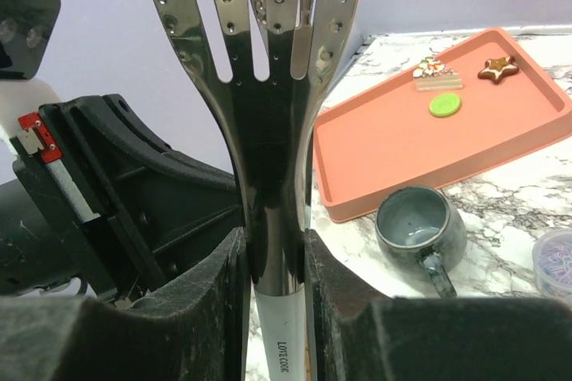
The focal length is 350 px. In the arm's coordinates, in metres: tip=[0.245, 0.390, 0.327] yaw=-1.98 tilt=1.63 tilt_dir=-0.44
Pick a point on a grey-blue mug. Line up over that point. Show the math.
Grey-blue mug: at (419, 249)
Where the gripper would land: below the image
Gap right in the image ≈ 0.030 m
Gap up in the image ≈ 0.110 m
Image right, in the arm's axes = (cos(yaw), sin(yaw)) = (cos(-1.98), sin(-1.98)) = (-0.398, -0.917)
Image up, in the arm's axes = (-sin(yaw), cos(yaw)) = (0.917, -0.398)
Move = gap right * image right + gap up * image up = 0.030 * (-0.398, -0.917) + 0.110 * (0.917, -0.398) = (0.089, -0.071) m
Target = tip + move = (0.245, 0.390) + (0.089, -0.071) = (0.334, 0.319) m
Distance to move = sqrt(0.089^2 + (-0.071)^2) = 0.114 m
Lined up already (within 0.02 m)? 0.114 >= 0.02, so no
